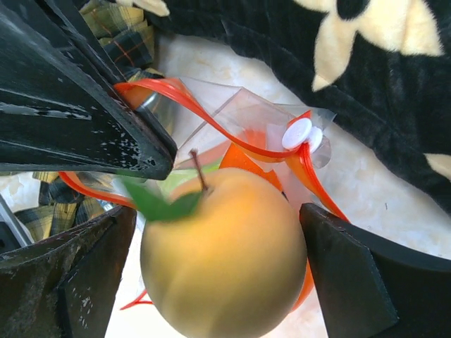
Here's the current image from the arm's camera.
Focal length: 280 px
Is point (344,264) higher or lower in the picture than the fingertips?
lower
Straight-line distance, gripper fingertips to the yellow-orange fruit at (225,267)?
4.7 cm
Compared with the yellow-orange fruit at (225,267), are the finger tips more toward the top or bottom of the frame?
top
